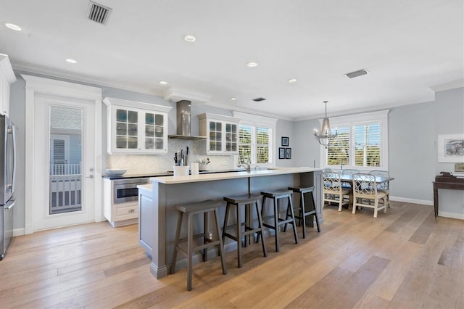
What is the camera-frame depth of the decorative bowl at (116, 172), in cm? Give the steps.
Edge pixels: (105, 172), (126, 172)
True size parallel to the image plane ≈ 37.5 cm
Size in pixels = 126 - 105 = 21 px
Focal length ≈ 230 px
Distance = focal length × true size / size in pixels = 230 × 37.5 / 21 = 410.7 cm
